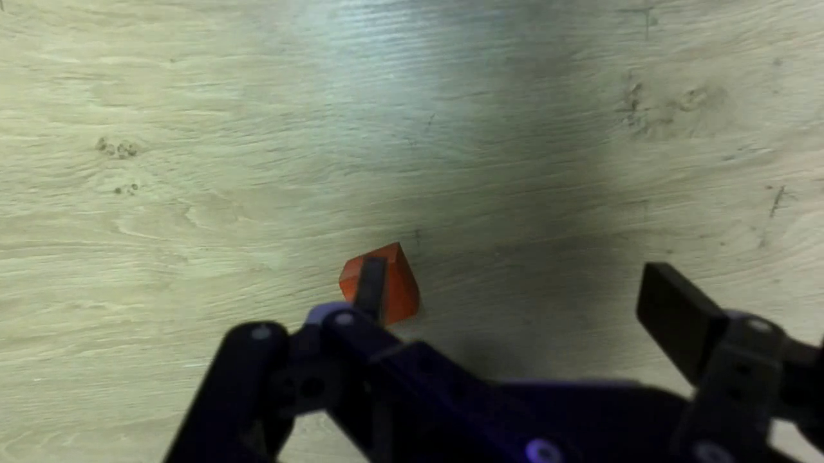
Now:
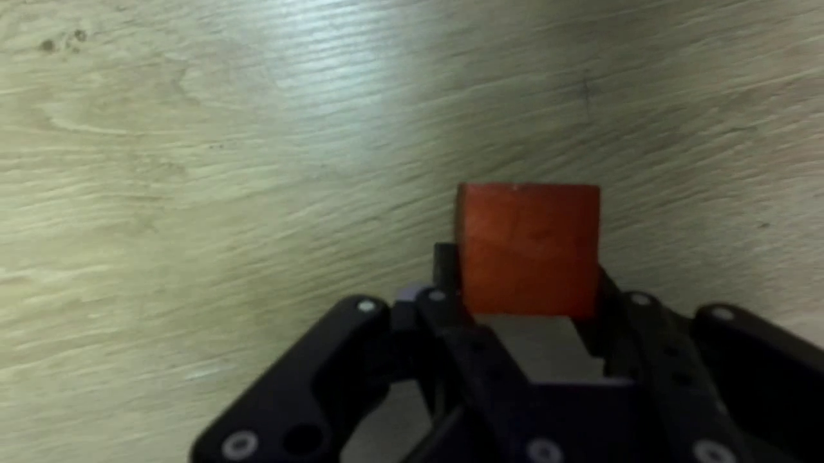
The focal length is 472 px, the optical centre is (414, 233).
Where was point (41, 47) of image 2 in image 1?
[114, 191]
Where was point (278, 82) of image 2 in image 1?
[238, 218]
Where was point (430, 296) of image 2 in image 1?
on the gripper
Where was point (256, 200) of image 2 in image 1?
[224, 278]
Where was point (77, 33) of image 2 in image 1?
[133, 185]
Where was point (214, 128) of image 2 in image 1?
[203, 239]
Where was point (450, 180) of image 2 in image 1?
[333, 278]
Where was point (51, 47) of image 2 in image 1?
[119, 191]
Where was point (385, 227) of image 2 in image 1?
[295, 300]
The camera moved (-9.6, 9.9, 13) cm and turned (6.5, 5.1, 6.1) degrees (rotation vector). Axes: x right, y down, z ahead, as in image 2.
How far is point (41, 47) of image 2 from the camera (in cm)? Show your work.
Match in image 1: (114, 191)
Lens distortion: small
Without the rotation = (114, 191) rotated by (-6.5, -5.1, -6.1) degrees = (51, 280)
Disparity in y = 280 - 47 = 233 px
Pixels from centre = 280 - 233 = 47 px
Depth = (focal length * move down - pixels from centre * move ahead) / disparity = (472 * 9.9 - 47 * 13) / 233 = (4672.8 - 611) / 233 = 4061.8 / 233 = 17.4 cm
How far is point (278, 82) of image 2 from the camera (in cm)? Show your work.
Match in image 1: (238, 218)
Lens distortion: small
Without the rotation = (238, 218) rotated by (-6.5, -5.1, -6.1) degrees = (190, 294)
Disparity in y = 294 - 82 = 212 px
Pixels from centre = 294 - 233 = 61 px
Depth = (focal length * move down - pixels from centre * move ahead) / disparity = (472 * 9.9 - 61 * 13) / 212 = (4672.8 - 793) / 212 = 3879.8 / 212 = 18.3 cm
